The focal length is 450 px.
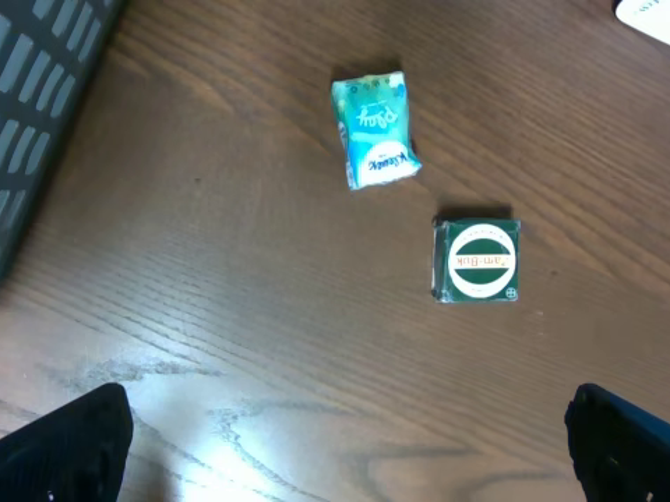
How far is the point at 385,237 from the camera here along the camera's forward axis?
1.166 feet

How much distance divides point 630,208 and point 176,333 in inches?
15.38

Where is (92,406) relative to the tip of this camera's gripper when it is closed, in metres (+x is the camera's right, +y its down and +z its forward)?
(-0.047, -0.004, -0.009)

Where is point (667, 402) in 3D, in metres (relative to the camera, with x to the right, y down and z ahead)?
(0.306, 0.139, 0.406)

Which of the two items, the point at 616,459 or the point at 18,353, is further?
the point at 18,353

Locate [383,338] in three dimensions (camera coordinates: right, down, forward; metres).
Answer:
(0.038, 0.069, 0.360)

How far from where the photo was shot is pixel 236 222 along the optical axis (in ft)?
1.11

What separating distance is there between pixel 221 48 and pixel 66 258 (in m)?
0.19

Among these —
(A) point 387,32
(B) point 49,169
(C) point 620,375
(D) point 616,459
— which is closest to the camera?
(D) point 616,459

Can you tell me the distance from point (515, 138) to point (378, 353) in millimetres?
207

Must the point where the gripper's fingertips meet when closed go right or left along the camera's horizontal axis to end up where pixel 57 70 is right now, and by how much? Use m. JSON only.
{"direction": "left", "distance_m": 0.149}

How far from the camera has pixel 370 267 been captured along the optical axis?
1.164 ft

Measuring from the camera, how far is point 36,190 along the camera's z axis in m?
0.29

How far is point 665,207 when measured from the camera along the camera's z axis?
0.39 meters

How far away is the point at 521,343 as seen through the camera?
14.93 inches

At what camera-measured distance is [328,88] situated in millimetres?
341

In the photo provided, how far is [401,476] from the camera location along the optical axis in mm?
370

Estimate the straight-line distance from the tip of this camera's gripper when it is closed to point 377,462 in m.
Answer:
0.30

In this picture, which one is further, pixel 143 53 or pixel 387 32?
pixel 387 32

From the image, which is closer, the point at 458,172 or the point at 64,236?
the point at 64,236

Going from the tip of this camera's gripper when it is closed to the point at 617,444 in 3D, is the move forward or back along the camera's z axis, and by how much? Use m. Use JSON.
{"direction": "back", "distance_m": 0.022}

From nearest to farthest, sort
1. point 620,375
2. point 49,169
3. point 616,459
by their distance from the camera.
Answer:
point 616,459, point 49,169, point 620,375

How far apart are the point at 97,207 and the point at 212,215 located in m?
0.08

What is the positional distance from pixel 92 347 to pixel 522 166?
360 mm

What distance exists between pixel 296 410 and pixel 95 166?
0.23 m

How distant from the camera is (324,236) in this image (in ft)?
1.14

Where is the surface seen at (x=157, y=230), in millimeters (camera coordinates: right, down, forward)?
(-128, -15, 329)
